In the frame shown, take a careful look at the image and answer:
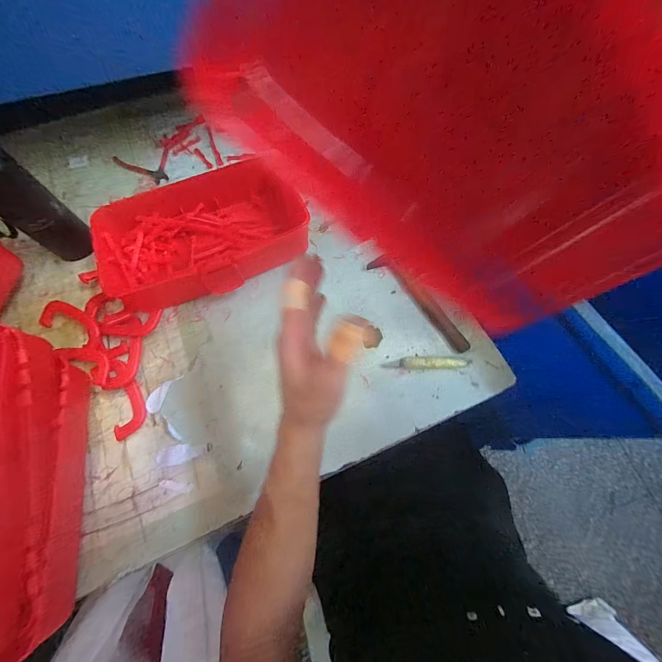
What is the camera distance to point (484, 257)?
0.456 m

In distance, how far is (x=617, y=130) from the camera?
277 millimetres

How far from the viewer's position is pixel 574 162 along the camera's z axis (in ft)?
1.051

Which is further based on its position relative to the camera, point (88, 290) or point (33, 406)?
point (88, 290)

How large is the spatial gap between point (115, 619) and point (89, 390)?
1.151ft

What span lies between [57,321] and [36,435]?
0.838ft

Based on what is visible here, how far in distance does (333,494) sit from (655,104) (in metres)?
0.612

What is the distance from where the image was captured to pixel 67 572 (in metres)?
0.371

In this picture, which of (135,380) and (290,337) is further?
(135,380)

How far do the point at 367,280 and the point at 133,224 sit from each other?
442 mm

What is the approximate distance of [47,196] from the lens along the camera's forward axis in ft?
1.633

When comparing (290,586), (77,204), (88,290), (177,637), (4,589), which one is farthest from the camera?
(77,204)

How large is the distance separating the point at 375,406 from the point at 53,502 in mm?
435

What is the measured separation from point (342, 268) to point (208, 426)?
1.167 feet

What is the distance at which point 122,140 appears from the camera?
2.238ft

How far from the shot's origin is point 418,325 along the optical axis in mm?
521

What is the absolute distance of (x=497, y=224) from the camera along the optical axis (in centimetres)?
41.9

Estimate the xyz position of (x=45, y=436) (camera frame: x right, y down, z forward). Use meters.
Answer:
(-0.354, 0.130, 0.368)

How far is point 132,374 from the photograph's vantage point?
1.619 ft

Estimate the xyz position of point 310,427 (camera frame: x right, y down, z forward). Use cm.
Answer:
(-1.7, 7.9, 24.3)

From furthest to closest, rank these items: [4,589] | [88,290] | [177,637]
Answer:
[88,290]
[177,637]
[4,589]

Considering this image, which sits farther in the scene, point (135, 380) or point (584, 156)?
point (135, 380)

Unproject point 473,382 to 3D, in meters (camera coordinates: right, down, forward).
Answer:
(0.231, 0.084, 0.481)
